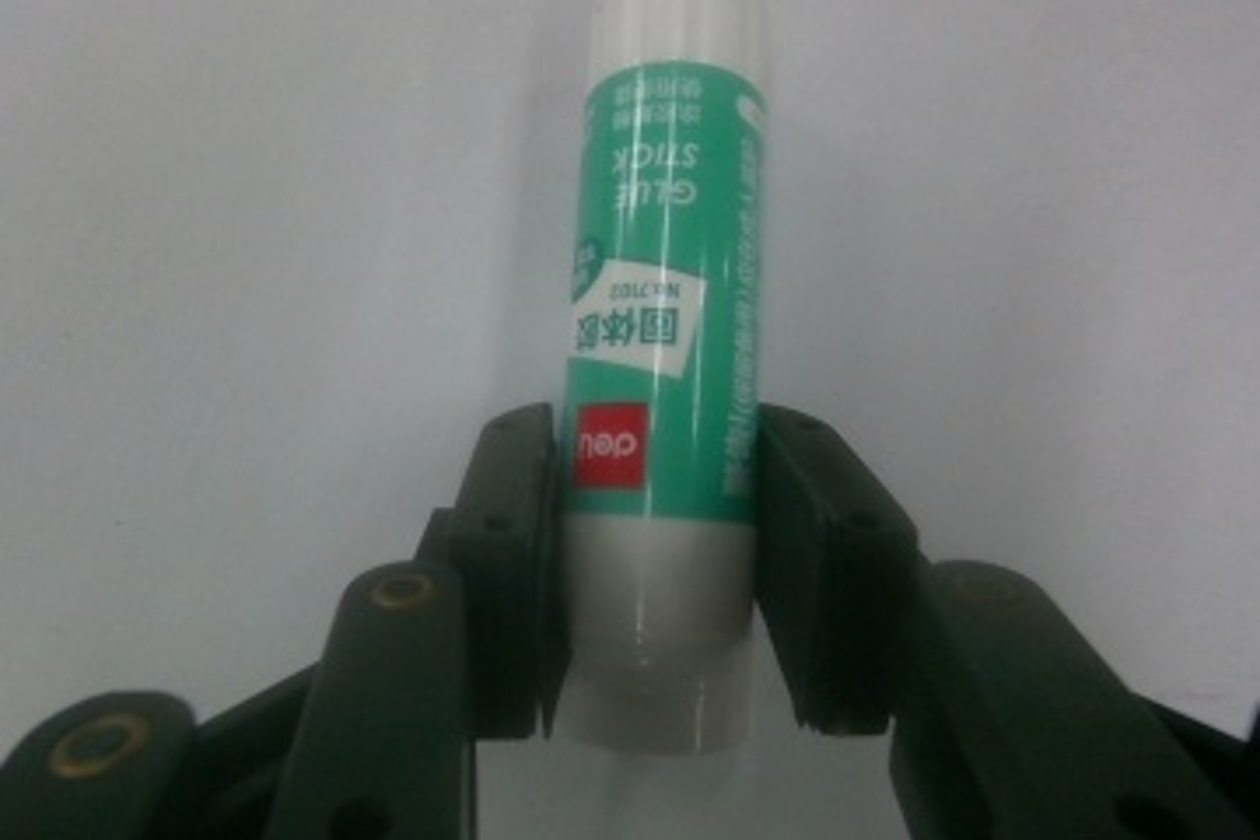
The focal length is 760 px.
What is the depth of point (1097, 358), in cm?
11.5
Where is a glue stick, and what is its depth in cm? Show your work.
Position in the image: (663, 351)
Opposite edges: (568, 373), (753, 377)
Apparent size = √((753 - 568)² + (377 - 373)²) = 185 px
True size ≈ 2.1 cm
Depth = focal length · true size / apparent size = 760 · 2.1 / 185 = 8.6 cm
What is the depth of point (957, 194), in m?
0.118
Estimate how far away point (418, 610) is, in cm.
6.7
